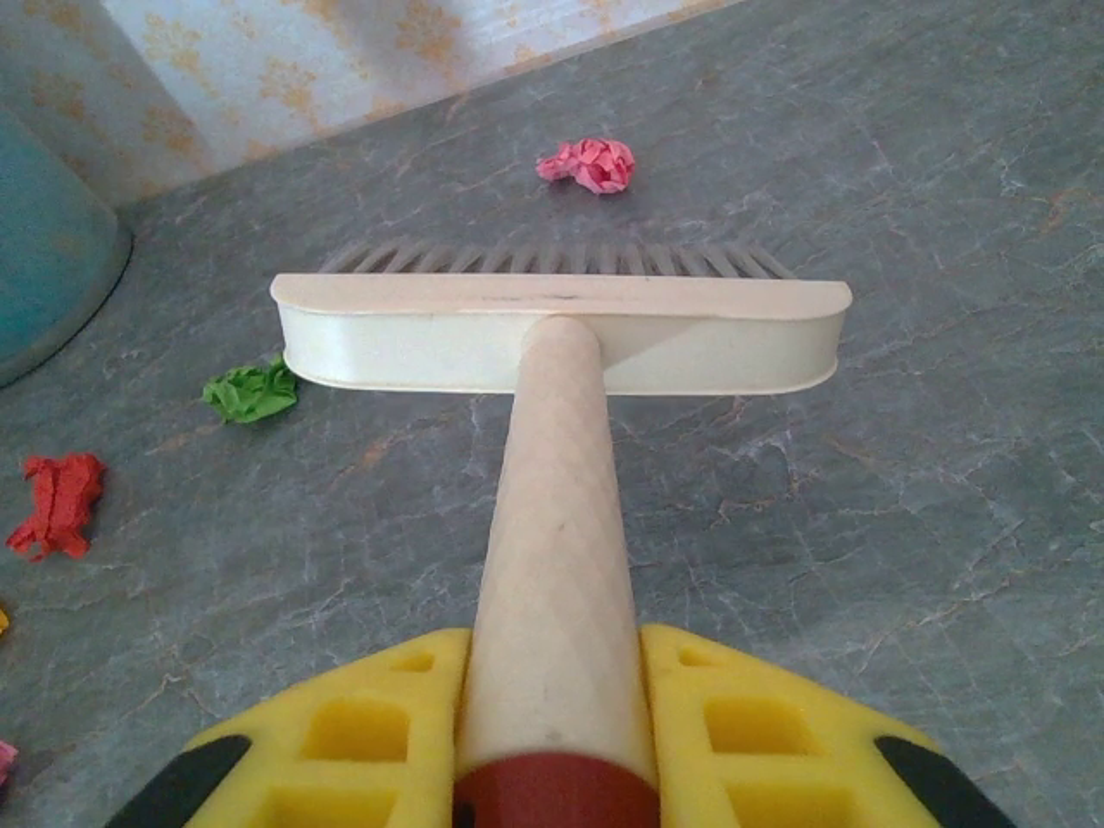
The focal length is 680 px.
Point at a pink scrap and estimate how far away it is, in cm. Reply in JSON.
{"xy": [604, 164], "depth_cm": 39.6}
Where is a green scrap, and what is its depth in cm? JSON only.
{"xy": [247, 395], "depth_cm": 40.4}
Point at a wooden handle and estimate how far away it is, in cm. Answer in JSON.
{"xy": [554, 668], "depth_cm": 7.7}
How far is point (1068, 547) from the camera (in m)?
0.234
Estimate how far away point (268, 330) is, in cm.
46.9
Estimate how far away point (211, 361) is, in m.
0.474
